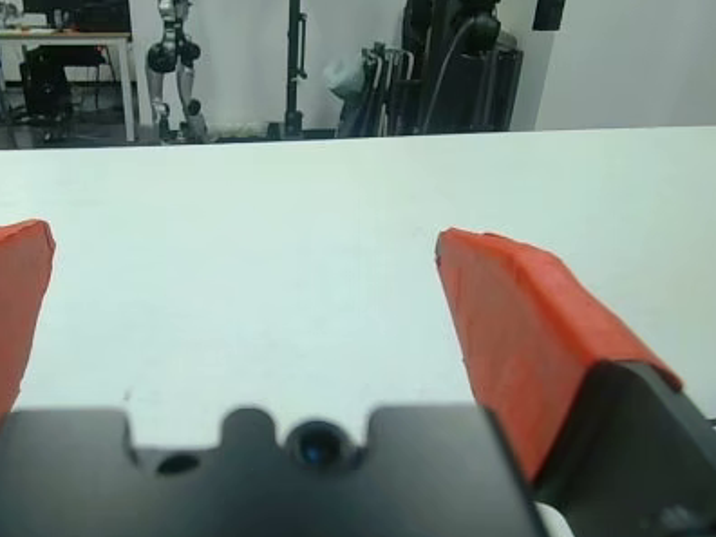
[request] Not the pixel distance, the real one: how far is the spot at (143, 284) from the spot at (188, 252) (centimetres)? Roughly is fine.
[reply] 7 cm.
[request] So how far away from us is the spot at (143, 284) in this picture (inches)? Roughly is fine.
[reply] 14 in.
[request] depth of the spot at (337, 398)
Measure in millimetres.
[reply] 250 mm.
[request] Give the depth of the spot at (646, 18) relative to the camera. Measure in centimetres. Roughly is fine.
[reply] 254 cm.
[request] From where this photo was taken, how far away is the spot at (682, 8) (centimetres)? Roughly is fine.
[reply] 253 cm.
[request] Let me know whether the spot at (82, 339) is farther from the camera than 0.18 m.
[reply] Yes.
